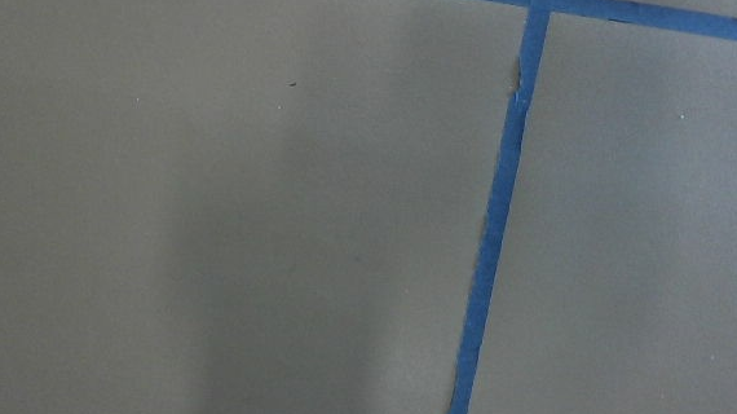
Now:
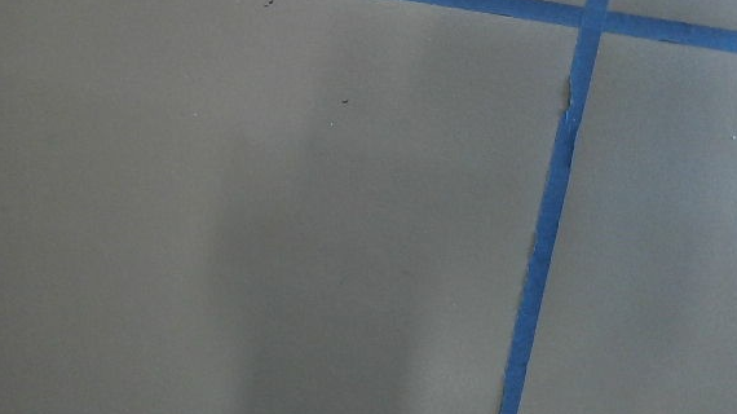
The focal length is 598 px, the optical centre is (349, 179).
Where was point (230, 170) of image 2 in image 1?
[175, 156]
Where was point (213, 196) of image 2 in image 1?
[158, 183]
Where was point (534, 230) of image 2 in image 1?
[485, 214]
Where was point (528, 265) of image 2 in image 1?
[479, 249]
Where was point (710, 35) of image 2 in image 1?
[658, 14]
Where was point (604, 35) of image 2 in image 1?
[553, 14]
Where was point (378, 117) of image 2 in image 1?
[326, 100]
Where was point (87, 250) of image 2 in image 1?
[27, 242]
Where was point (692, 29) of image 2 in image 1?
[640, 8]
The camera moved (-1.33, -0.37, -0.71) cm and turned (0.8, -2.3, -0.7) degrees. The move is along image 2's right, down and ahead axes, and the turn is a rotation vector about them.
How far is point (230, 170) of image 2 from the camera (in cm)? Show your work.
In image 1: (175, 156)
Lens distortion: small
Without the rotation = (175, 156) rotated by (-0.8, 2.3, 0.7) degrees = (201, 163)
Shift in x = 201 - 230 = -29 px
Pixels from centre = 201 - 349 = -148 px
Depth = (focal length · move right - pixels from centre · move ahead) / shift = (598 · (-1.33) - (-148) · (-0.71)) / (-29) = (-795.34 - 105.08) / (-29) = -900.42 / (-29) = 31.0 cm
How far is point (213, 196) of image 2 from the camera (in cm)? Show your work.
In image 1: (158, 183)
Lens distortion: small
Without the rotation = (158, 183) rotated by (-0.8, 2.3, 0.7) degrees = (184, 189)
Shift in x = 184 - 213 = -29 px
Pixels from centre = 184 - 349 = -165 px
Depth = (focal length · move right - pixels from centre · move ahead) / shift = (598 · (-1.33) - (-165) · (-0.71)) / (-29) = (-795.34 - 117.15) / (-29) = -912.49 / (-29) = 31.5 cm
